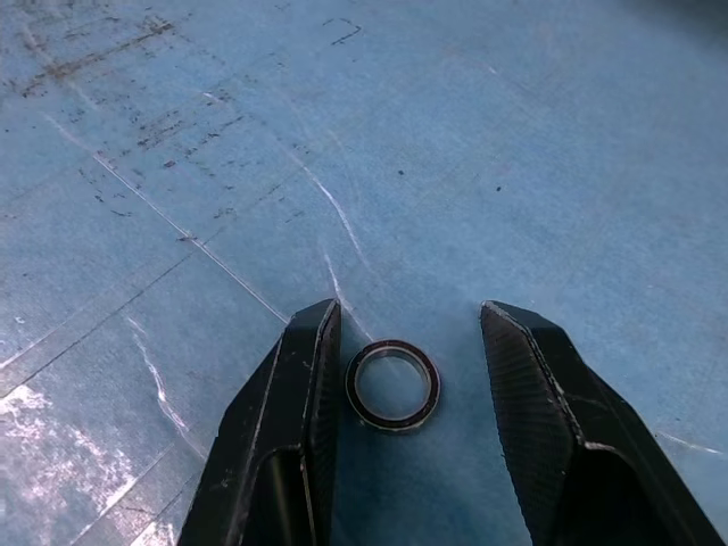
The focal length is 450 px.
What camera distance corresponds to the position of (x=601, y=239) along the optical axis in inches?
5.00

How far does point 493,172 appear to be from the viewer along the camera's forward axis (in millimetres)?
136

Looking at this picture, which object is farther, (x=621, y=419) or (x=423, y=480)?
(x=423, y=480)

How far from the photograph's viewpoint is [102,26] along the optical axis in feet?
0.505

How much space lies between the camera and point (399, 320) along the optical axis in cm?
10.6

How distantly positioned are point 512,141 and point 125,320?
12.4cm

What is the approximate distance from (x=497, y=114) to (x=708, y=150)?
0.076 m

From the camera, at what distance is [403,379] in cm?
9.9

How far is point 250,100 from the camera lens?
142 mm

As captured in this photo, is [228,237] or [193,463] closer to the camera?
[193,463]

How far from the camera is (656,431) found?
0.323 ft

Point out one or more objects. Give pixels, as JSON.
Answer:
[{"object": "small black ring", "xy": [395, 386]}]

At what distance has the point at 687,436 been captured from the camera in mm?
99

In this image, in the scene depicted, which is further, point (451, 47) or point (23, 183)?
point (451, 47)

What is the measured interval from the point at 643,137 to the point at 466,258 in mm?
91

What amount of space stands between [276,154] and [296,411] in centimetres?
8.8

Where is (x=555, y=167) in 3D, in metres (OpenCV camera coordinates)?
(0.062, -0.034, 0.141)

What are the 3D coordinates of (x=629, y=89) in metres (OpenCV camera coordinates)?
(0.104, -0.071, 0.169)
